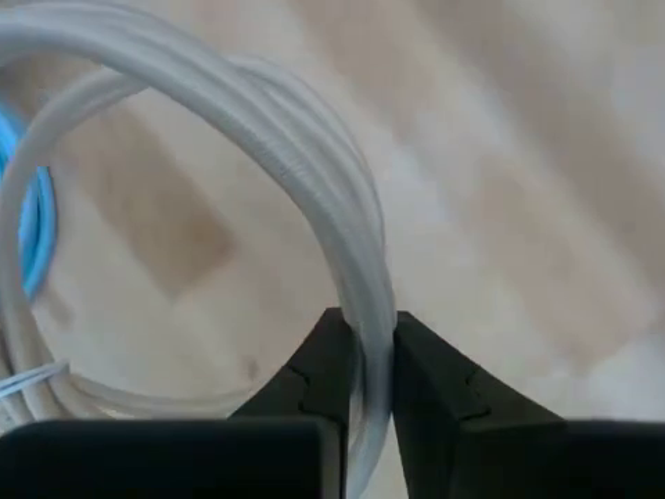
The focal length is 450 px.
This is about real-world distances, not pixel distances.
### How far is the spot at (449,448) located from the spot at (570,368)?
17.5 cm.

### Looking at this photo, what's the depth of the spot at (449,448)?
6.1 cm.

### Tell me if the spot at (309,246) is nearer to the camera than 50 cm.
Yes.

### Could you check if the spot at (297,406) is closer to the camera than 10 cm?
Yes.

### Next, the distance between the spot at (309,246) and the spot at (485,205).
8.4 cm.

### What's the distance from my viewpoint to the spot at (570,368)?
20.6 cm.

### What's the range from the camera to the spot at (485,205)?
20.8 cm.

